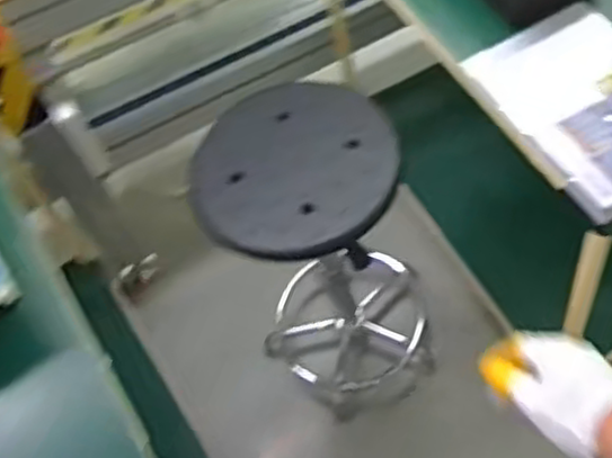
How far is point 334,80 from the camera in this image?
190.7 cm

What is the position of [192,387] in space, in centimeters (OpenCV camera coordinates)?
(-25.0, 35.6, 188.3)

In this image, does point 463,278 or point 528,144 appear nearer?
point 528,144

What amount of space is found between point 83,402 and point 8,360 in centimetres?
11.4

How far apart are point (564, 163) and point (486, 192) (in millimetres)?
843

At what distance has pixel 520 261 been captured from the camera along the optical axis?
1772 millimetres

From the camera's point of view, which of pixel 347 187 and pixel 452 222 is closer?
pixel 347 187

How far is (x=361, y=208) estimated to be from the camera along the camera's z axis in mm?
1185

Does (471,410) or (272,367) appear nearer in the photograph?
(471,410)

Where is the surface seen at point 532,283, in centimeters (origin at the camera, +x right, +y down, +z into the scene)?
(51.0, 12.2, 174.3)

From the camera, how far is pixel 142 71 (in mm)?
2059

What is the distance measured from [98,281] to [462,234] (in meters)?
0.820

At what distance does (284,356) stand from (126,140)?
1.975ft

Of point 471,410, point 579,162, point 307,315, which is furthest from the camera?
point 307,315

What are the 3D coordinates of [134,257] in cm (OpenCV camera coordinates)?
(-41.4, 6.5, 203.6)

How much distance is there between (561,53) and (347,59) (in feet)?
2.749

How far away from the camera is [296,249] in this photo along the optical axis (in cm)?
119.3

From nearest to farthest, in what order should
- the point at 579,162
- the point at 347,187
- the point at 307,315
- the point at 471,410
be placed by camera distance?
the point at 579,162, the point at 347,187, the point at 471,410, the point at 307,315

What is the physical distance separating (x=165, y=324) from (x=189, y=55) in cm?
68.4

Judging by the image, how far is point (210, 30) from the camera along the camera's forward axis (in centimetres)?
203.2

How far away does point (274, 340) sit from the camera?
1.875m

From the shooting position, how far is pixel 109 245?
1975mm

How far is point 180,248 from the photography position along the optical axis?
210.1cm
